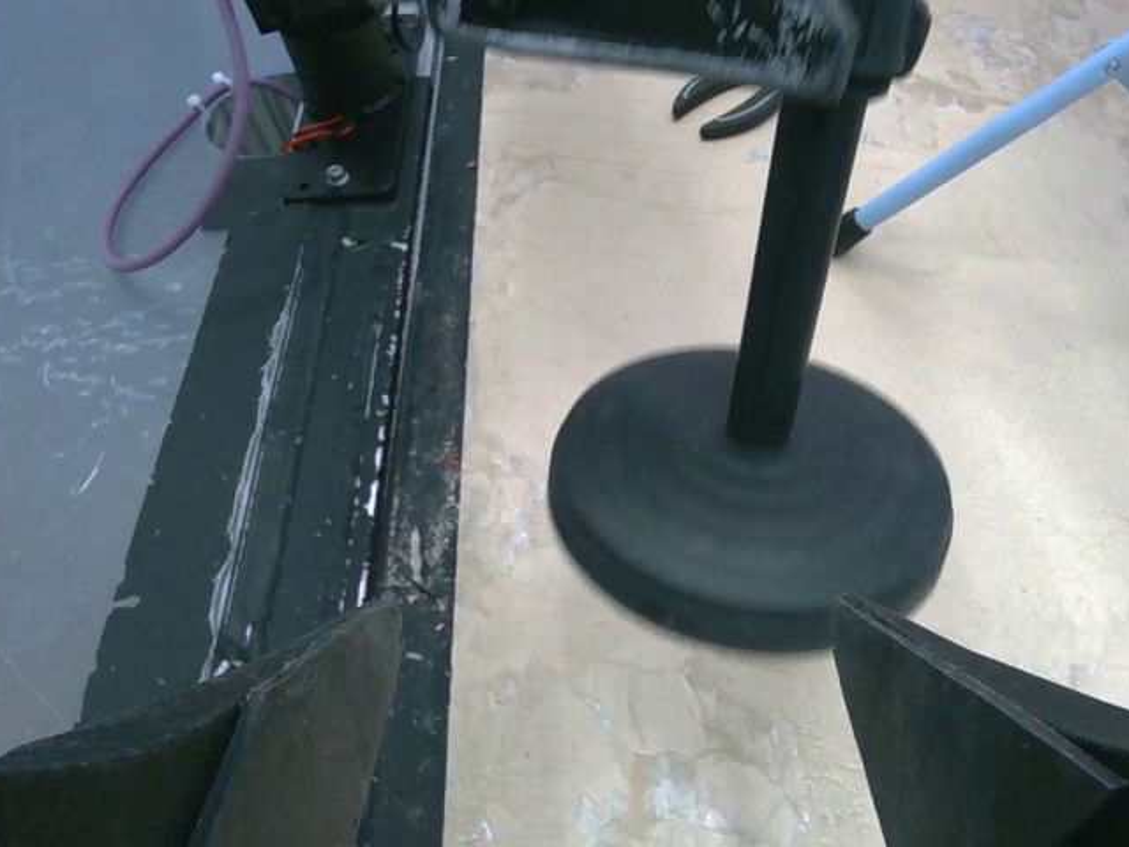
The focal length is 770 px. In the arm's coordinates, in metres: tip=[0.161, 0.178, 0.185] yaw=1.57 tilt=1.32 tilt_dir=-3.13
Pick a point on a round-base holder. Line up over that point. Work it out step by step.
Round-base holder: pixel (725, 533)
Spot straight below the gripper: (637, 782)
Gap right in the picture ≈ 0.025 m
Gap up in the picture ≈ 0.029 m
Picture right, in the arm's axes = (cos(yaw), sin(yaw)) = (cos(1.57), sin(1.57)) = (0.001, 1.000)
Picture up, in the arm's axes = (-sin(yaw), cos(yaw)) = (-1.000, 0.001)
Move = gap right · picture right + gap up · picture up = 0.025 · (0.001, 1.000) + 0.029 · (-1.000, 0.001) = (-0.029, 0.025) m
Goal = tip + move = (0.161, 0.178) + (-0.029, 0.025) = (0.132, 0.203) m
Distance to move = √((-0.029)² + 0.025²) = 0.038 m
Already lined up (within 0.02 m)? 0.038 ≥ 0.02, so no
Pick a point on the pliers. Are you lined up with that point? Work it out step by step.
Pliers: pixel (755, 110)
Spot straight below the gripper: (637, 782)
Gap right in the picture ≈ 0.084 m
Gap up in the picture ≈ 0.399 m
Picture right, in the arm's axes = (cos(yaw), sin(yaw)) = (cos(1.57), sin(1.57)) = (0.001, 1.000)
Picture up, in the arm's axes = (-sin(yaw), cos(yaw)) = (-1.000, 0.001)
Move = gap right · picture right + gap up · picture up = 0.084 · (0.001, 1.000) + 0.399 · (-1.000, 0.001) = (-0.399, 0.084) m
Goal = tip + move = (0.161, 0.178) + (-0.399, 0.084) = (-0.238, 0.262) m
Distance to move = √((-0.399)² + 0.084²) = 0.408 m
Lined up (within 0.02 m)? 0.408 ≥ 0.02, so no
